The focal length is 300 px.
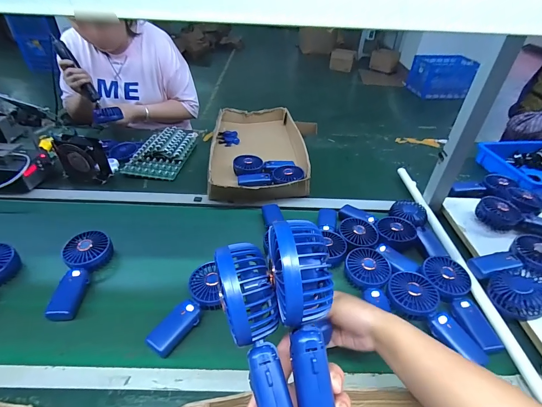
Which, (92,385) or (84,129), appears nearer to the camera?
(92,385)

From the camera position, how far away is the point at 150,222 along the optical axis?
89.6cm

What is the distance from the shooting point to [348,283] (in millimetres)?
590

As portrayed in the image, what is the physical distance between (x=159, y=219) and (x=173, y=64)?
588 millimetres

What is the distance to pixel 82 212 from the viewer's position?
2.727 ft

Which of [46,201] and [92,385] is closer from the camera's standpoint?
[92,385]

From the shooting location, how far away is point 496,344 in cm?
48.6

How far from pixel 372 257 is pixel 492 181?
0.496 metres

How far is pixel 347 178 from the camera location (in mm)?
904

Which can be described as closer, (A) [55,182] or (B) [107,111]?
(A) [55,182]

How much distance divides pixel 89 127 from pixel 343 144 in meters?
0.920

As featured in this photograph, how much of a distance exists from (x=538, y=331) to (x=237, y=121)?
99.5 cm

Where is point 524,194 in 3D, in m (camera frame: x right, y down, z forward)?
(0.613, -0.022, 0.713)

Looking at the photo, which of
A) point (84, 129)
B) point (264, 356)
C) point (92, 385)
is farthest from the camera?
point (84, 129)

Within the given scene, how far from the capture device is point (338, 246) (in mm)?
623

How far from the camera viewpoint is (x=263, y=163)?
86.5cm

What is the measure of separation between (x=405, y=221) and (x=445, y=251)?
10.0 centimetres

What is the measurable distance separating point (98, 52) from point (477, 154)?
1.337 m

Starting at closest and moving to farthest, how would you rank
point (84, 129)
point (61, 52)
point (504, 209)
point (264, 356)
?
point (264, 356) → point (504, 209) → point (61, 52) → point (84, 129)

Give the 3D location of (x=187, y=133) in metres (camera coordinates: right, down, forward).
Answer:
(-0.286, -0.239, 1.011)

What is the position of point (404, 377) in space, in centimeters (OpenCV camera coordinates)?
(15.9, 20.7, 35.0)

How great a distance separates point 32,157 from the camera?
788 millimetres

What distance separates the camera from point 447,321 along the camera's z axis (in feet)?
1.665
